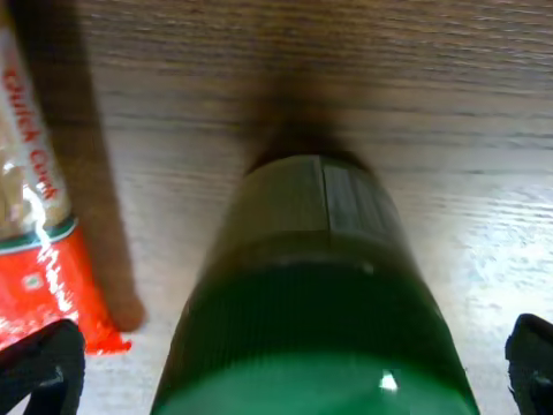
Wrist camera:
What is the distance that the fingertips are from the pasta packet @ (17,231) in cm? Number only. -> 9.7
For a straight-on approach to the ungrasped green-lidded jar @ (318,278), what lateral and vertical repositioning does the gripper need first in cm? -> 0.1 to the right, 3.0 up
